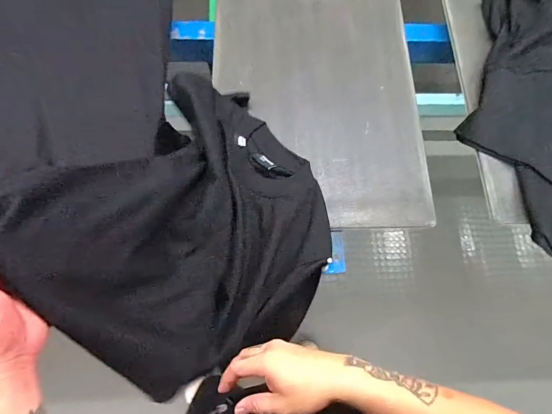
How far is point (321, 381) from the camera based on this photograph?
0.388 m

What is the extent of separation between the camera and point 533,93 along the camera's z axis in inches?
26.64

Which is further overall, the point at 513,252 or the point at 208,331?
the point at 513,252

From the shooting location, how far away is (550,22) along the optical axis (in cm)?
69.0

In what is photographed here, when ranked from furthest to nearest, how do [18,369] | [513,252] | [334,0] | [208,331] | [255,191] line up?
[513,252] > [334,0] > [255,191] > [208,331] > [18,369]

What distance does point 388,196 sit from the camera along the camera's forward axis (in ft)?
2.003

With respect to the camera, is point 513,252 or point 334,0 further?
point 513,252

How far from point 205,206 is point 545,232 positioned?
60.0 centimetres

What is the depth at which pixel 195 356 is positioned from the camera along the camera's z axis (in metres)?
0.481

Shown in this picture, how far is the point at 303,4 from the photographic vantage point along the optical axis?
739 mm

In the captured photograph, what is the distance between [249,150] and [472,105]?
1.514ft

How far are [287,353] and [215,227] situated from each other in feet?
0.723

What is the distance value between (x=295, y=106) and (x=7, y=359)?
568mm

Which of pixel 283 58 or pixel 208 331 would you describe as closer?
pixel 208 331

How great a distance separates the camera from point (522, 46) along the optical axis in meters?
0.689

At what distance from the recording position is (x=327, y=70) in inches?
27.30

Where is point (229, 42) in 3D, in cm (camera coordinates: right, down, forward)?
(-9.4, -33.5, 70.4)

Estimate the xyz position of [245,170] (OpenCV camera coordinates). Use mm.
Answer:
(-53, -64, 595)

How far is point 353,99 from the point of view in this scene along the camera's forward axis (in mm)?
673

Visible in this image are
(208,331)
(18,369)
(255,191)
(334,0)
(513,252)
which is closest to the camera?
(18,369)

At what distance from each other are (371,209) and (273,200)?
176mm

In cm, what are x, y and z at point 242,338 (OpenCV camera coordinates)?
(-5.1, 20.0, 51.7)
